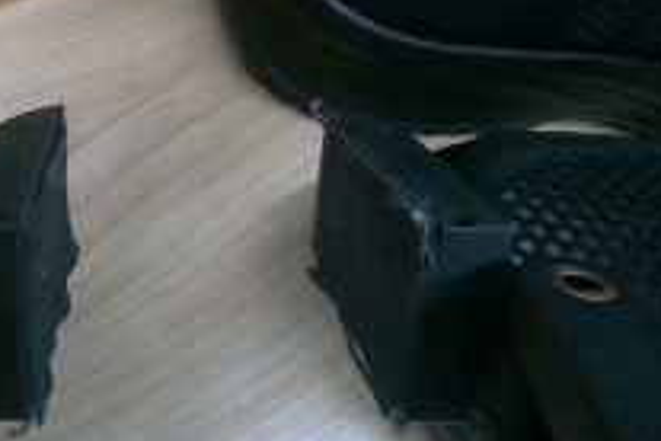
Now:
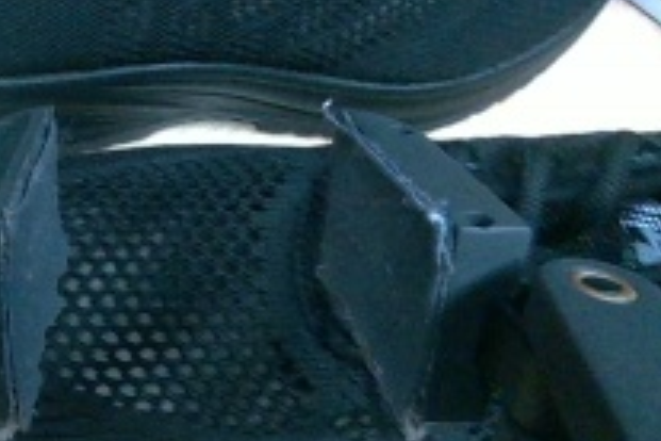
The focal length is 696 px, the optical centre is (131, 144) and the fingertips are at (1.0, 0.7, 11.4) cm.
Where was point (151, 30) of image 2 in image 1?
[635, 18]
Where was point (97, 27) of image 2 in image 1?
[584, 6]
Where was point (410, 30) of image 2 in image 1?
out of view
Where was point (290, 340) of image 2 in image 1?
out of view
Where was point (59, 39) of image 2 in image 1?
[535, 12]
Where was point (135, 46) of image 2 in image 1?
[610, 32]
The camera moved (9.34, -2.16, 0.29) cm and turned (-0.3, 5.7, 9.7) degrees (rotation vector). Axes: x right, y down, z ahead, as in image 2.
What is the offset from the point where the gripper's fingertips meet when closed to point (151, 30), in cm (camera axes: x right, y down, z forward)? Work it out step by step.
Match in image 1: (635, 18)
Lens distortion: small
Corrected for the turn = (635, 18) rotated by (0.3, -5.7, -9.7) degrees = (511, -50)
Disparity in x = 511 − 151 = 360 px
Pixels from centre = 511 − 131 = 380 px
Depth = (focal length × move right − pixels from centre × move ahead) ÷ disparity = (696 × 9.34 − 380 × 0.29) ÷ 360 = (6500.64 − 110.2) ÷ 360 = 6390.44 ÷ 360 = 17.8 cm
Right of the camera = (x − centre x) × depth ÷ focal length = (151 − 131) × 17.8 ÷ 696 = 0.5 cm
Down from the camera = (y − centre y) × depth ÷ focal length = (30 − 144) × 17.8 ÷ 696 = -2.9 cm
From the fingertips = (right, down, depth) − fingertips = (0.5, -2.9, 17.8) − (1.0, 0.7, 11.4) = (-0.5, -3.6, 6.4) cm
Would closing now pinch that exact spot? no
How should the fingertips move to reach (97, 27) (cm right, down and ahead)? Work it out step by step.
Match in image 1: (584, 6)
Lens distortion: small
Corrected for the turn = (584, 6) rotated by (0.3, -5.7, -9.7) degrees = (464, -55)
Disparity in x = 464 − 97 = 367 px
Pixels from centre = 464 − 131 = 333 px
Depth = (focal length × move right − pixels from centre × move ahead) ÷ disparity = (696 × 9.34 − 333 × 0.29) ÷ 367 = (6500.64 − 96.57) ÷ 367 = 6404.07 ÷ 367 = 17.4 cm
Right of the camera = (x − centre x) × depth ÷ focal length = (97 − 131) × 17.4 ÷ 696 = -0.8 cm
Down from the camera = (y − centre y) × depth ÷ focal length = (27 − 144) × 17.4 ÷ 696 = -2.9 cm
From the fingertips = (right, down, depth) − fingertips = (-0.8, -2.9, 17.4) − (1.0, 0.7, 11.4) = (-1.8, -3.6, 6.0) cm
Would closing now pinch that exact spot? no
